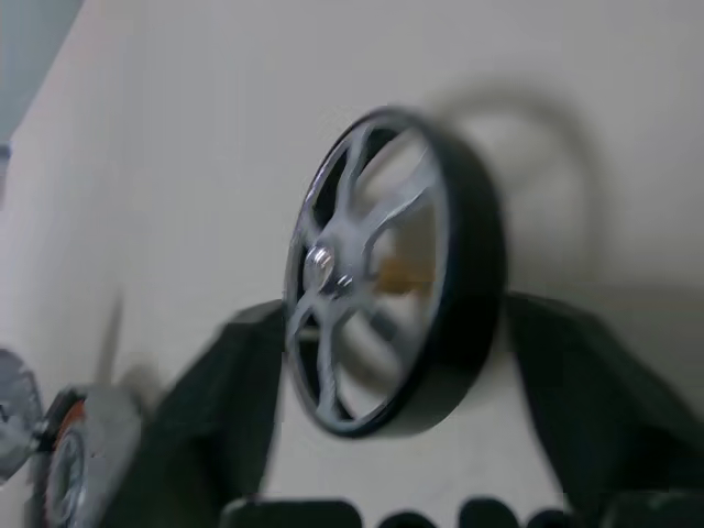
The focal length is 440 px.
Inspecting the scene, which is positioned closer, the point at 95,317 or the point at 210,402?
the point at 210,402

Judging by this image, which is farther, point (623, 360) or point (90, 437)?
point (90, 437)

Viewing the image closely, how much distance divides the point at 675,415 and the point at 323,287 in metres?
0.077

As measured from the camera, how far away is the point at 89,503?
0.663 ft

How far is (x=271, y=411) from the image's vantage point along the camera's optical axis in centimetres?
8.7

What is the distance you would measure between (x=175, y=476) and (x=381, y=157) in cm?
11.2

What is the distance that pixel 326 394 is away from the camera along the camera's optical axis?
10.8 centimetres

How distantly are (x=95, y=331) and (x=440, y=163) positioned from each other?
0.301 metres

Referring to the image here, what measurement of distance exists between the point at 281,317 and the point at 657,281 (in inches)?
3.34

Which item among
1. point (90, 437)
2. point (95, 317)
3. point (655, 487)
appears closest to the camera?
point (655, 487)

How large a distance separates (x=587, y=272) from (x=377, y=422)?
6.1cm

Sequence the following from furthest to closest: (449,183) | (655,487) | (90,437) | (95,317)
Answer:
(95,317), (90,437), (449,183), (655,487)

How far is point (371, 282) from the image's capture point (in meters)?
0.106

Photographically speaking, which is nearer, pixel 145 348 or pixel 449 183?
pixel 449 183

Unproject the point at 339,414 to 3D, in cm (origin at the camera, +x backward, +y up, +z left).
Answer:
(-10.3, -3.6, 0.2)

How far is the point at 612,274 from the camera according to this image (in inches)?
3.97

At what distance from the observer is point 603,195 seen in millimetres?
105

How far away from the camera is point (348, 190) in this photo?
0.119 m

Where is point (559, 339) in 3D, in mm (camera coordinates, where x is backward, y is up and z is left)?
(-80, -14, -39)

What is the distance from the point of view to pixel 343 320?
110 mm

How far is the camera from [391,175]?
0.459 ft

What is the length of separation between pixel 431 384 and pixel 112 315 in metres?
0.273

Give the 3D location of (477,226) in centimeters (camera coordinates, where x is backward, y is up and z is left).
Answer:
(-8.9, 0.8, -2.7)
